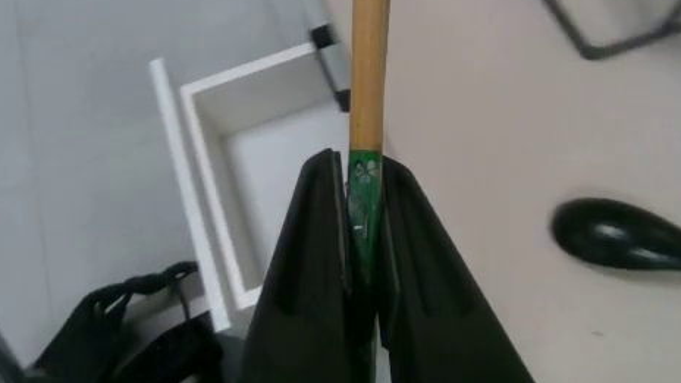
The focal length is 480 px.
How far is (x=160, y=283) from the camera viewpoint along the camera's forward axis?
87.6cm

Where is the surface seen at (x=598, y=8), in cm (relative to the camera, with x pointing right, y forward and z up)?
(18.4, 34.4, 13.2)

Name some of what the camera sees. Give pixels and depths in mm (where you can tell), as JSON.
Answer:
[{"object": "black spoon", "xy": [652, 245], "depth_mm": 256}, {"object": "chopstick", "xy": [372, 21]}]

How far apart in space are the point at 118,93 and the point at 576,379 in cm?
124.4

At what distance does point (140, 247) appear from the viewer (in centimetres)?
107.6

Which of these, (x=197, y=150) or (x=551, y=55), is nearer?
(x=551, y=55)

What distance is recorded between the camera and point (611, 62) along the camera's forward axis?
0.327 meters

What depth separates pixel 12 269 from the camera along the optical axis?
1103 millimetres

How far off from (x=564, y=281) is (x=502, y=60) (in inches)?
5.96

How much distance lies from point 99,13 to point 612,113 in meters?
1.391

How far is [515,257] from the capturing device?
0.924 ft

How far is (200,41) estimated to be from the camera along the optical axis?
1.230 metres

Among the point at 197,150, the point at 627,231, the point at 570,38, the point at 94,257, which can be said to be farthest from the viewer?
the point at 94,257

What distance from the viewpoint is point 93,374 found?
0.782m

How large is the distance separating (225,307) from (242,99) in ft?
1.032

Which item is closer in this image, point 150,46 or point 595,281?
point 595,281

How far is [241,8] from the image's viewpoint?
124.9 cm

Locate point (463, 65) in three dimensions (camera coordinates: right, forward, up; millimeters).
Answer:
(84, 330, 87)
